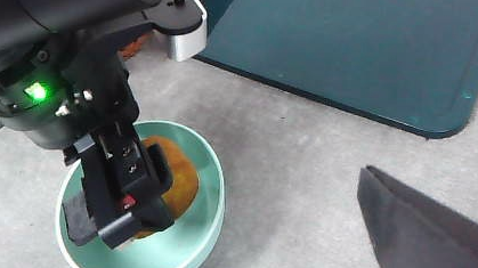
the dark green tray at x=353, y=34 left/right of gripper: Right
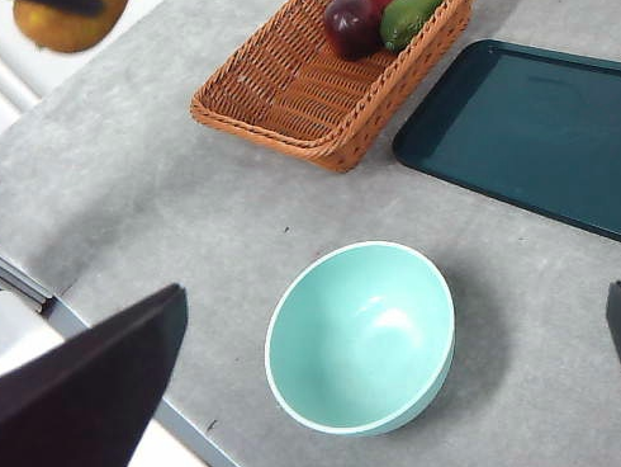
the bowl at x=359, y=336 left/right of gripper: Left
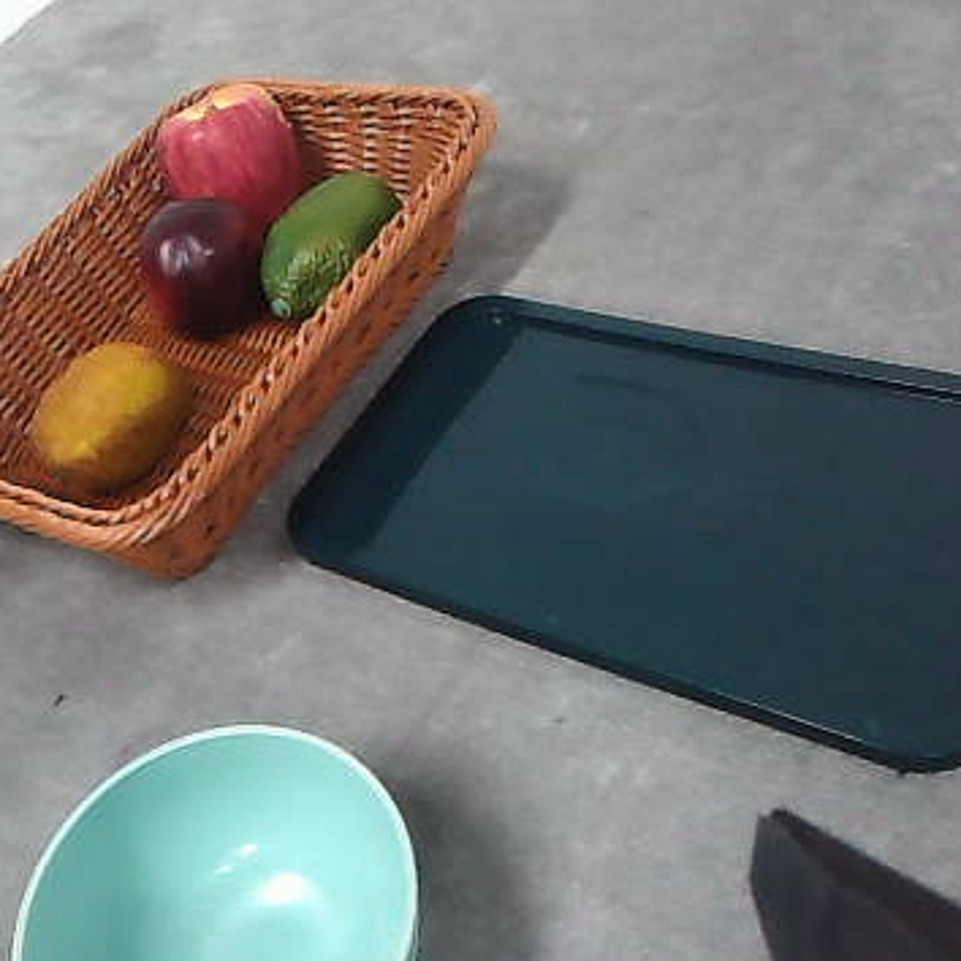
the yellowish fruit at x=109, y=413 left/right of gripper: Left
